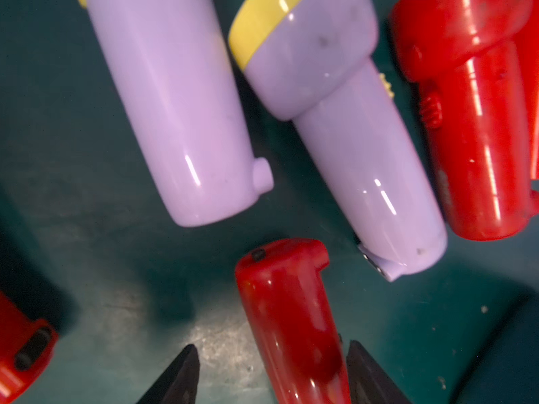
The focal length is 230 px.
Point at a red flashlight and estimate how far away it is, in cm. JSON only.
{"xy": [286, 305], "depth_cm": 8.5}
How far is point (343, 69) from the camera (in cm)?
7.0
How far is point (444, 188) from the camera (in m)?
0.118
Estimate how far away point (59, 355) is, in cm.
9.6
